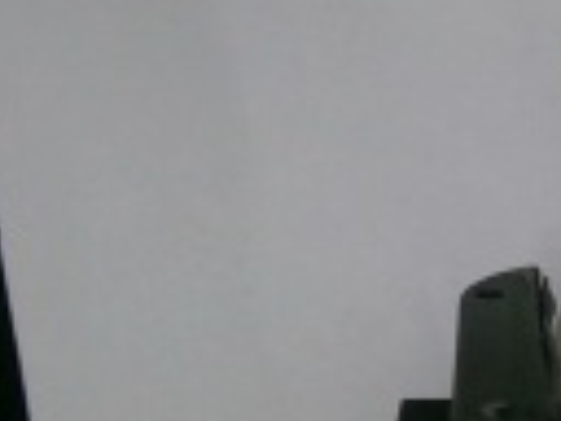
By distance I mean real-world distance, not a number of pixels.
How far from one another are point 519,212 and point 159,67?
0.067 meters

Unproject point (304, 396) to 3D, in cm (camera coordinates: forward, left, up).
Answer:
(13.4, -0.4, -2.6)

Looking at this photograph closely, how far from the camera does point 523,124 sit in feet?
0.472

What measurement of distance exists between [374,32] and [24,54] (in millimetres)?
62

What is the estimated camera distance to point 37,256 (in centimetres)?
15.8

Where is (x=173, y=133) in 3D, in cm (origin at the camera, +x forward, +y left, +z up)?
(16.2, 1.6, 1.2)

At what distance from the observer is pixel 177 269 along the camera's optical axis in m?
0.150

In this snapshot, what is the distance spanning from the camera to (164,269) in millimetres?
151

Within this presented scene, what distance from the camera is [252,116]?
0.523ft

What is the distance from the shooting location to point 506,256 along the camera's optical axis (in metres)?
0.134

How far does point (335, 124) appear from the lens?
154mm

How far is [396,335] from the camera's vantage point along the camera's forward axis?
134mm

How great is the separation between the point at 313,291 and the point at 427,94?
0.037 meters

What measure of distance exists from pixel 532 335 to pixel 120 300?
0.268 feet

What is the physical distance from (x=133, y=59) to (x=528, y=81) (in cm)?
6.7

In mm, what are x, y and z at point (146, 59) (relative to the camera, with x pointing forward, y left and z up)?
(171, 21, 25)

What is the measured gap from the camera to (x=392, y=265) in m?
0.139
